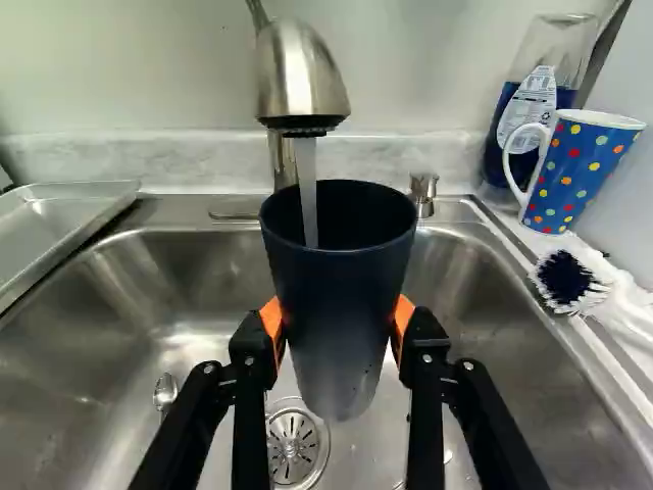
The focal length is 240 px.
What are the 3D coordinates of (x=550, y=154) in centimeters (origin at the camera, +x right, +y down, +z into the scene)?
(26.0, -11.9, 28.9)

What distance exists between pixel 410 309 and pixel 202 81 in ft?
1.450

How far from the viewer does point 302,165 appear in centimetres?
13.3

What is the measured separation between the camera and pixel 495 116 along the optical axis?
359 millimetres

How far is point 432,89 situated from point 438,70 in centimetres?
2.4

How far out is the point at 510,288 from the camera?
27.4 cm

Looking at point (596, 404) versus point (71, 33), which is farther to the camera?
point (71, 33)

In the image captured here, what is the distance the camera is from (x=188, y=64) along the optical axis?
1.154ft

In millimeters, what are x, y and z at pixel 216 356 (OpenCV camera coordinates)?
(-194, 169, 399)

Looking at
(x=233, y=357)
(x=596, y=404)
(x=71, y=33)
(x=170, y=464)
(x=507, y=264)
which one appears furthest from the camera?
(x=71, y=33)

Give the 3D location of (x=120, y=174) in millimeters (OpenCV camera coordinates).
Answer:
(-374, -139, 420)

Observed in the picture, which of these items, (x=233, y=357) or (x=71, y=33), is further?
(x=71, y=33)

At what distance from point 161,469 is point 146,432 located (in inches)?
13.95

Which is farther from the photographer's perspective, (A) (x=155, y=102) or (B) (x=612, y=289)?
(A) (x=155, y=102)

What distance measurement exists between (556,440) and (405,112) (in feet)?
1.450

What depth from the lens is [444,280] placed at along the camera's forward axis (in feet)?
1.190

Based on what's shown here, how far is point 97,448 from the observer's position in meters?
0.291

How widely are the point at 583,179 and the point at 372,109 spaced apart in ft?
0.963

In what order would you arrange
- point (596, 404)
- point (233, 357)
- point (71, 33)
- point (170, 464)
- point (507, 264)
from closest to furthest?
point (170, 464) → point (233, 357) → point (596, 404) → point (507, 264) → point (71, 33)

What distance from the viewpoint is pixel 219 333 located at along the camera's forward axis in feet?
1.368

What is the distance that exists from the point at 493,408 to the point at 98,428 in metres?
0.452

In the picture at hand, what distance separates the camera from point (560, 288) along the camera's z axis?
0.720 ft

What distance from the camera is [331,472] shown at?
29.5cm
